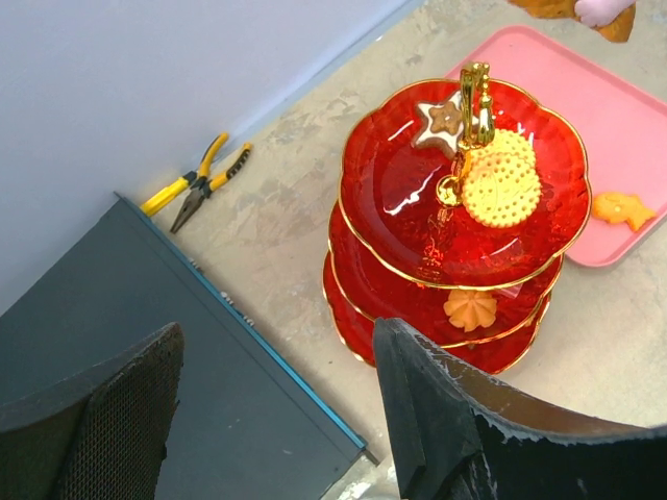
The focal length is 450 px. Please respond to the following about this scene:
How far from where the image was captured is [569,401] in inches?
18.01

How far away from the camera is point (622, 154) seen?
21.10 inches

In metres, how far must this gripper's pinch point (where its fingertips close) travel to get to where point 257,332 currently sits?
0.361

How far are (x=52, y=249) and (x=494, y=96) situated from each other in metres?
0.563

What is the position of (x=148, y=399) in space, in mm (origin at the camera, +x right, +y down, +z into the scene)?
(-46, 37, 109)

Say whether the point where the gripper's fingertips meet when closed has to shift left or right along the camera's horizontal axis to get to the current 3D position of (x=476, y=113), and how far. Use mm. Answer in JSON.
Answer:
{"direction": "right", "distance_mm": 94}

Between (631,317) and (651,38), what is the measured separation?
1.211 ft

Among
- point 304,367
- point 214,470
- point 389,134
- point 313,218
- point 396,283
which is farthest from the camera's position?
point 313,218

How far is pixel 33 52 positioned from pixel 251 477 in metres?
0.476

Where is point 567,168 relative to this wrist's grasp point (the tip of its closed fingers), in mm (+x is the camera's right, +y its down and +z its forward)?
(166, -79, 148)

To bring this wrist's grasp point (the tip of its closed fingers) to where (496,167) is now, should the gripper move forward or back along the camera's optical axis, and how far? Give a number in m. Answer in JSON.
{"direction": "forward", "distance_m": 0.148}

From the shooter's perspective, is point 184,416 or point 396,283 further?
point 184,416

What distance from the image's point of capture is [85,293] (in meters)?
0.545

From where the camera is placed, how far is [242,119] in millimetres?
647

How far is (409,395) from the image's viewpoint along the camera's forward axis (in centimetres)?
10.7

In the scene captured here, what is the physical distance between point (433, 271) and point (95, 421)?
0.224 metres

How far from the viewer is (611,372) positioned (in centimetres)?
46.0

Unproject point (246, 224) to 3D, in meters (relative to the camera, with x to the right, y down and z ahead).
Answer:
(-0.117, -0.034, 0.591)

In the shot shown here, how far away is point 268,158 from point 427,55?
267 mm

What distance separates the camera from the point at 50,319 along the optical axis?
54.1cm

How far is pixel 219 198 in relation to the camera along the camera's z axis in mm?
613

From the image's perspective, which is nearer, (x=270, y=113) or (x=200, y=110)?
(x=200, y=110)

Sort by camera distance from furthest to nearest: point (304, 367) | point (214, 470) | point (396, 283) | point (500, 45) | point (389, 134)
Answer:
point (500, 45)
point (304, 367)
point (214, 470)
point (396, 283)
point (389, 134)

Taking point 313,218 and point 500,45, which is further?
point 500,45

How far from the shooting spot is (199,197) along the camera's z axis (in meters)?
0.608

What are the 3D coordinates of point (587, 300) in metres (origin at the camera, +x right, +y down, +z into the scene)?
(0.269, 0.054, 0.488)

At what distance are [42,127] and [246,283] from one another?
11.46 inches
